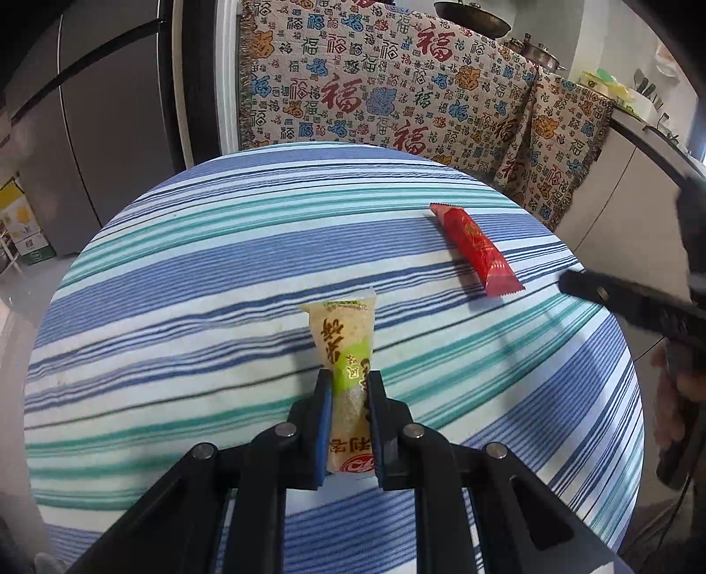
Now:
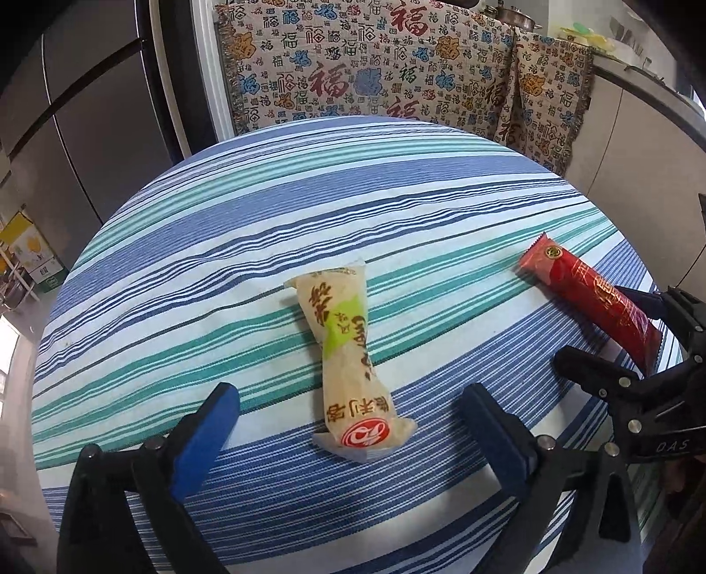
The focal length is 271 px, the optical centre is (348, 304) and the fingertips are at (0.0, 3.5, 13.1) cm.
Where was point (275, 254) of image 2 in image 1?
[281, 330]
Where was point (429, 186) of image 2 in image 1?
[435, 257]
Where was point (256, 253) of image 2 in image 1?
[261, 325]
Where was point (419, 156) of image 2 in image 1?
[428, 213]
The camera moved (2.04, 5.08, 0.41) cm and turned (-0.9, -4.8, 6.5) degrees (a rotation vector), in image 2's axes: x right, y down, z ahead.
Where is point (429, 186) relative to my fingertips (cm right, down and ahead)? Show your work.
Same point in image 1: (435, 257)
Lens distortion: too large to triangulate
Estimated depth ≈ 22.3 cm
Right of the camera ≈ 7.4 cm
Down from the camera ≈ -10.7 cm
Offset = (right, down, depth) - fingertips = (7.4, -10.7, 22.3) - (0.0, 3.5, 13.1) = (7.4, -14.2, 9.2) cm
Is that point where the fingertips would close? no
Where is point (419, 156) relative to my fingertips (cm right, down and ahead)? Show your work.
Same point in image 1: (428, 213)
Lens distortion: too large to triangulate
Estimated depth ≈ 27.2 cm
Right of the camera ≈ 8.3 cm
Down from the camera ≈ -17.0 cm
Offset = (right, down, depth) - fingertips = (8.3, -17.0, 27.2) - (0.0, 3.5, 13.1) = (8.3, -20.5, 14.1) cm
Is that point where the fingertips would close? no
